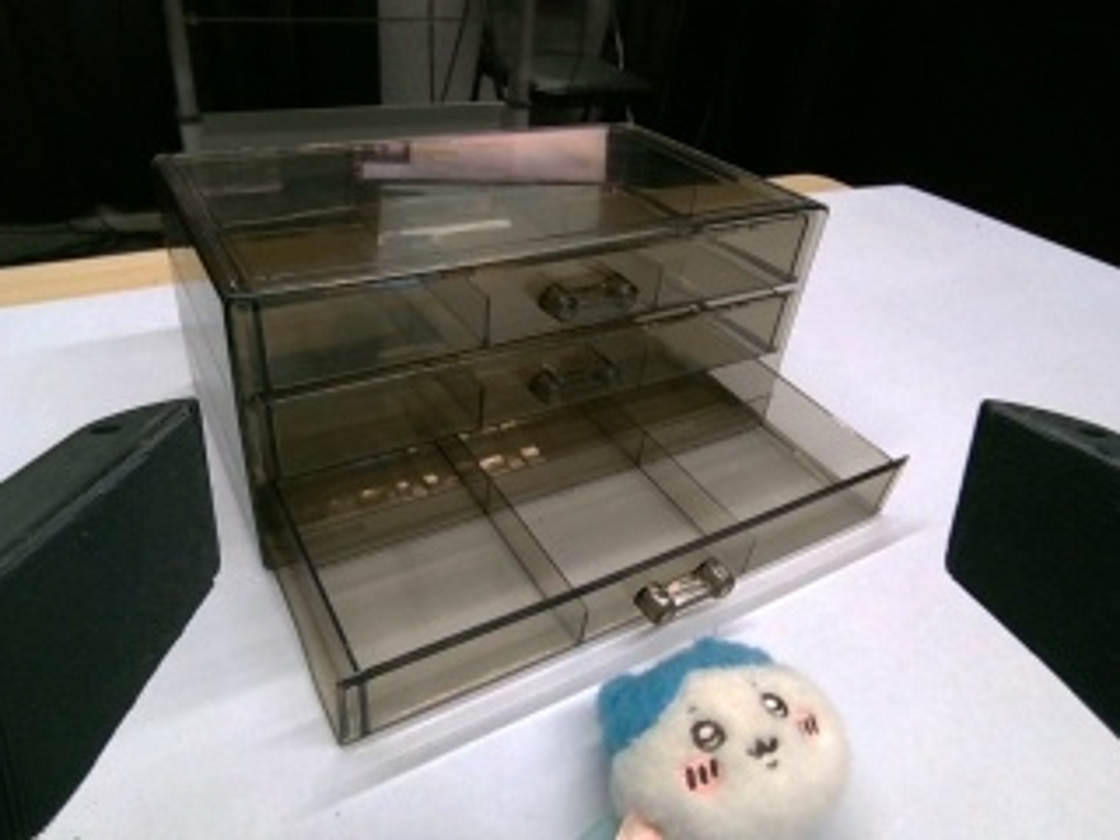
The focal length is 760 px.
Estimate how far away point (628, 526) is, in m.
0.287
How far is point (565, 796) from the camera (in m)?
0.204
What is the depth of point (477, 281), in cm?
23.9
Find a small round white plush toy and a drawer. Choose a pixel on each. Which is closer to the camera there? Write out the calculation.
Small round white plush toy: pixel (726, 740), depth ≈ 18.3 cm
Drawer: pixel (474, 551), depth ≈ 27.1 cm
Compare the depths: 18.3 < 27.1
Answer: small round white plush toy
